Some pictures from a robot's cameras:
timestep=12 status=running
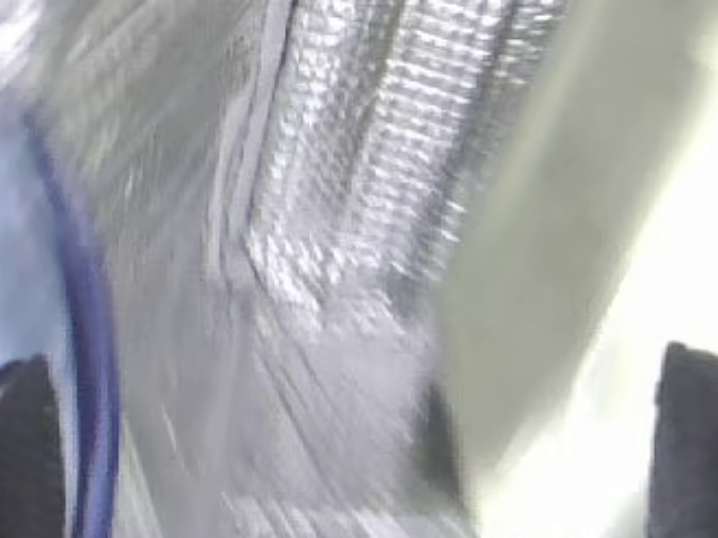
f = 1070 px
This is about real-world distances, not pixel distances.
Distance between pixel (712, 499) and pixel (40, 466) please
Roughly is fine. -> 3 inches
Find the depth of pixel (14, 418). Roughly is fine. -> 4 inches
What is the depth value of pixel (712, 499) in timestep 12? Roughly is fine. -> 4 inches
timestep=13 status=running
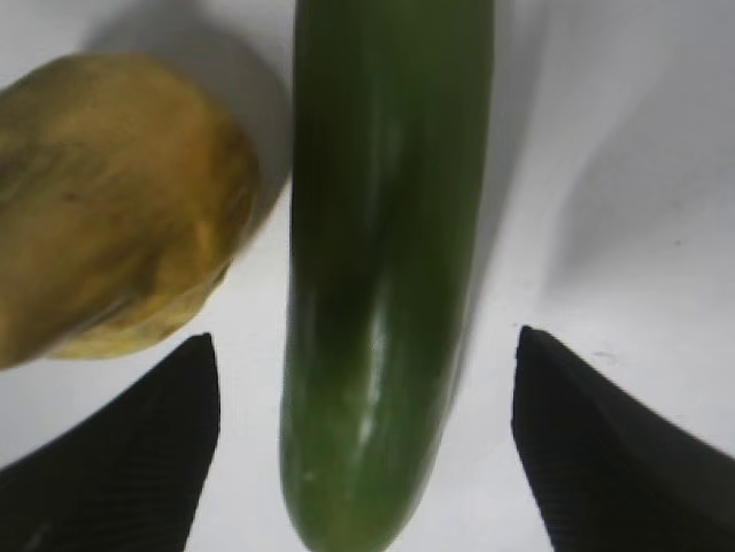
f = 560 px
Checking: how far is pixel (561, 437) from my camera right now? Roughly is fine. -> 4 inches
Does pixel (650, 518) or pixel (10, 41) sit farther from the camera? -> pixel (10, 41)
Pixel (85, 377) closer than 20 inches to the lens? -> yes
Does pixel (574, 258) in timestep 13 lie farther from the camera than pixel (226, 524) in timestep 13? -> no
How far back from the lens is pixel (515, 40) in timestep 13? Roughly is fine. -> 6 inches
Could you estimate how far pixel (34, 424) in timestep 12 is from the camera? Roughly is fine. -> 4 inches
